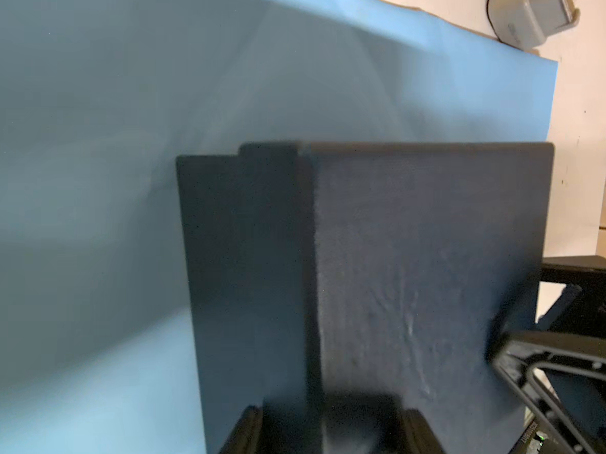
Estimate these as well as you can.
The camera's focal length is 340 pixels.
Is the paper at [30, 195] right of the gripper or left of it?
left

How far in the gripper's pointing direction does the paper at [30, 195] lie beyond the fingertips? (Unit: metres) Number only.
0.024

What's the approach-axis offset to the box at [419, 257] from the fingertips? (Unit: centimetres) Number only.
1.7

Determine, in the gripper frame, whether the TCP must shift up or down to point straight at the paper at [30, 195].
up

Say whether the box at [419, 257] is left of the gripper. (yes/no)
No.

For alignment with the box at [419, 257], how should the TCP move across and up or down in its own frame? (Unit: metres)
0.023 to the right / 0.041 up

